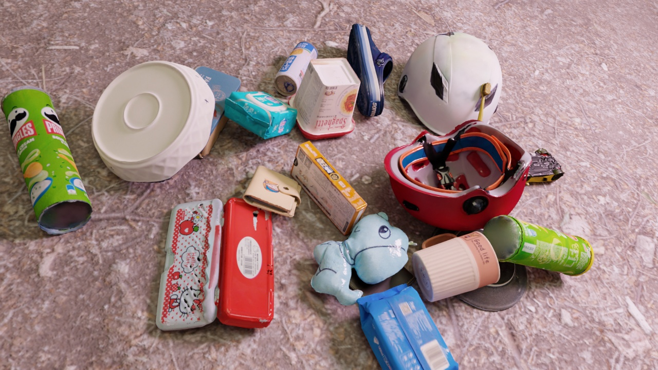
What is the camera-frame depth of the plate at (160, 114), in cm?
73.3
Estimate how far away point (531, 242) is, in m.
0.73
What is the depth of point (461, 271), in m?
0.69
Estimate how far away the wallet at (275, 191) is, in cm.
75.6
